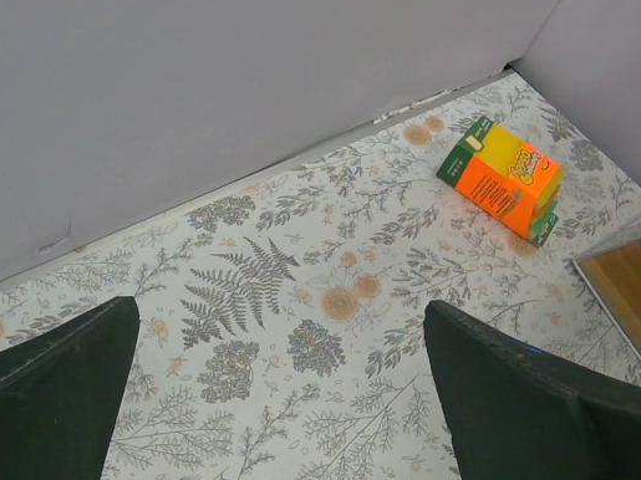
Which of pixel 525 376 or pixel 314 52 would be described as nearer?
pixel 525 376

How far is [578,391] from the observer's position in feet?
0.267

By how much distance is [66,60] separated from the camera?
0.309 metres

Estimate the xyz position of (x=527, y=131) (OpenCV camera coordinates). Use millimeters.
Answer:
(270, -143, 662)

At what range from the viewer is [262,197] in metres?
0.513

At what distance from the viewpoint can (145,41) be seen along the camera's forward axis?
0.341 meters

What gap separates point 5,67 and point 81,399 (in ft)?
0.878

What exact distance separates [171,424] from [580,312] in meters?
0.434

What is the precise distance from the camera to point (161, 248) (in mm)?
459

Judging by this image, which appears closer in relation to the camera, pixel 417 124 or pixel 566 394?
pixel 566 394

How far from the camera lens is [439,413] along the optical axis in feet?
1.458

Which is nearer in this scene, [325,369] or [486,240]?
[325,369]

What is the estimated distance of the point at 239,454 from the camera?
384mm

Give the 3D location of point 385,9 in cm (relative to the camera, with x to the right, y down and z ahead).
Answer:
(6.0, -21.7, 46.8)

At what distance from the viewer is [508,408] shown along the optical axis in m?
0.096

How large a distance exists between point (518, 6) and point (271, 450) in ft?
1.893

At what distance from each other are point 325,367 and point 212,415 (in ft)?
0.354

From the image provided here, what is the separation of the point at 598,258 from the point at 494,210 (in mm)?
130

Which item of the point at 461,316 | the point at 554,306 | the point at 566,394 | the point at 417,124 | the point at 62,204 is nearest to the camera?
the point at 566,394

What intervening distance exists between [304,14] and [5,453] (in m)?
0.406

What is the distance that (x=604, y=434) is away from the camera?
0.068 meters

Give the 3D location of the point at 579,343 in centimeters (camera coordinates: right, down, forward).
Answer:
(26.8, 10.8, 52.2)

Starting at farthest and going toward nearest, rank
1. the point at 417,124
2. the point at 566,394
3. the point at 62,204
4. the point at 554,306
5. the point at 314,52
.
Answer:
the point at 417,124 → the point at 554,306 → the point at 314,52 → the point at 62,204 → the point at 566,394
